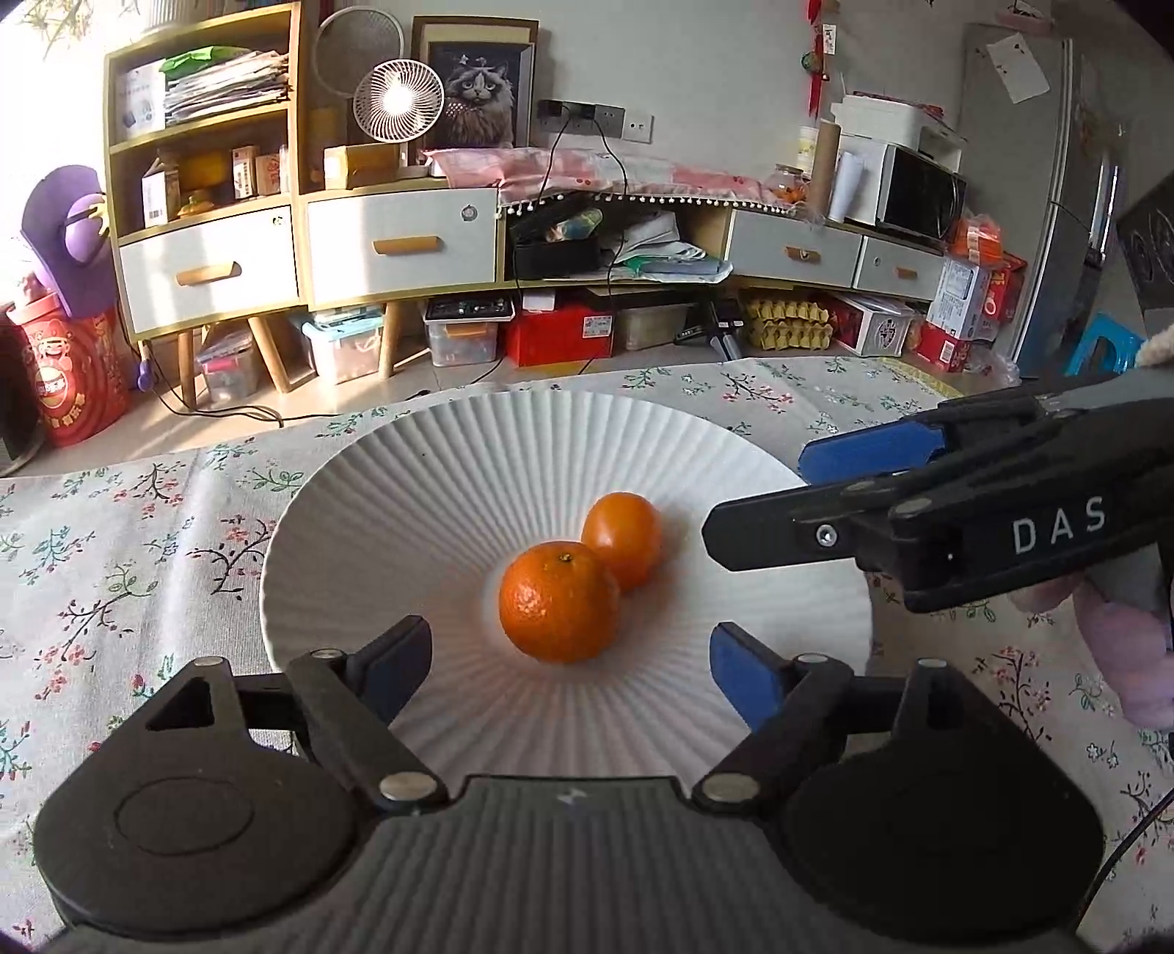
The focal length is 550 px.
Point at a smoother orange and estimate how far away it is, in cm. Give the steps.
Location: (624, 539)
Edge pixels: (597, 500), (655, 569)
Apparent span = sqrt((655 - 597)**2 + (569 - 500)**2) = 90 px
Real span ~ 3.4 cm
Depth = focal length * real span / apparent span = 550 * 3.4 / 90 = 20.8 cm
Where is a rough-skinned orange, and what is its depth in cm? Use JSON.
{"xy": [559, 601], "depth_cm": 16.5}
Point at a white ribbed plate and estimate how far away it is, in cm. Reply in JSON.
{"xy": [439, 497], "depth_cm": 22.1}
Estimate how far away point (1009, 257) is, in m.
1.277
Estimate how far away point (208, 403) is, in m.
0.955
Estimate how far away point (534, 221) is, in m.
0.953
